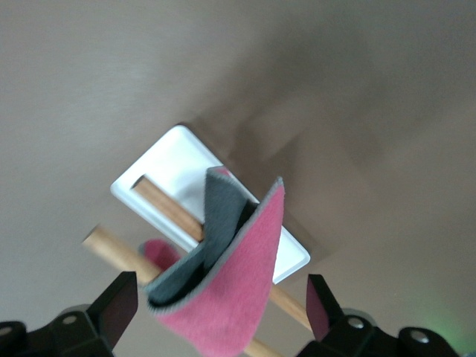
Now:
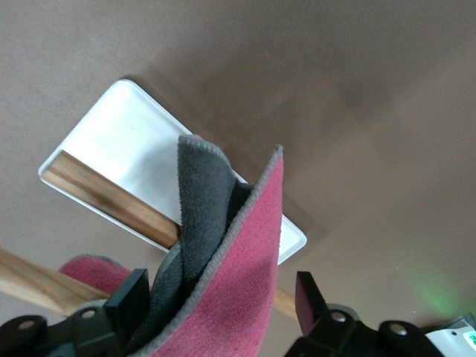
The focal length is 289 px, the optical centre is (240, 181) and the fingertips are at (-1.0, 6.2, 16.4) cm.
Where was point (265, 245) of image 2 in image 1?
[263, 249]
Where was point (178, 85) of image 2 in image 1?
[216, 131]
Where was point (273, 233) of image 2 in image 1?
[270, 241]
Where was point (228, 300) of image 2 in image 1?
[232, 285]
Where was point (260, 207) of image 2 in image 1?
[261, 221]
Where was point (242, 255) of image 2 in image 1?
[244, 255]
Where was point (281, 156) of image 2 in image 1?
[282, 185]
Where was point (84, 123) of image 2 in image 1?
[148, 153]
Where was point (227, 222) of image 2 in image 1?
[236, 231]
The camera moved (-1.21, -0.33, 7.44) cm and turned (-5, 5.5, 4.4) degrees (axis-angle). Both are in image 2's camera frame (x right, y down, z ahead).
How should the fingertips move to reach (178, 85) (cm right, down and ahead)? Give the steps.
Match in image 1: (216, 131)
Lens distortion: small
Without the rotation = (216, 131) rotated by (5, -5.5, -4.4) degrees = (182, 107)
Parallax in y = 107 - 85 = 22 px
Pixels from centre = 107 - 181 = -74 px
Depth = (focal length · move down - pixels from centre · move ahead) / parallax = (289 · (-0.33) - (-74) · 7.44) / 22 = (-95.37 - (-550.56)) / 22 = 455.19 / 22 = 20.7 cm
Right of the camera = (x - centre x) · depth / focal length = (178 - 240) · 20.7 / 289 = -4.4 cm
Down from the camera = (y - centre y) · depth / focal length = (85 - 181) · 20.7 / 289 = -6.9 cm
From the fingertips = (right, down, depth) - fingertips = (-4.4, -6.9, 20.7) - (-1.0, 6.2, 16.4) = (-3.4, -13.1, 4.3) cm
Would closing now pinch that exact spot? no
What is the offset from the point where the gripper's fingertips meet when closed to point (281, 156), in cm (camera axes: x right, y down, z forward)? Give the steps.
Match in image 1: (282, 185)
Lens distortion: small
Without the rotation = (282, 185) rotated by (5, -5.5, -4.4) degrees = (253, 158)
Parallax in x = 253 - 281 = -28 px
Pixels from centre = 253 - 240 = 13 px
Depth = (focal length · move right - pixels from centre · move ahead) / parallax = (289 · (-1.21) - 13 · 7.44) / (-28) = (-349.69 - 96.72) / (-28) = -446.41 / (-28) = 15.9 cm
Right of the camera = (x - centre x) · depth / focal length = (281 - 240) · 15.9 / 289 = 2.3 cm
Down from the camera = (y - centre y) · depth / focal length = (156 - 181) · 15.9 / 289 = -1.4 cm
From the fingertips = (right, down, depth) - fingertips = (2.3, -1.4, 15.9) - (-1.0, 6.2, 16.4) = (3.3, -7.6, -0.5) cm
Would closing now pinch that exact spot? no
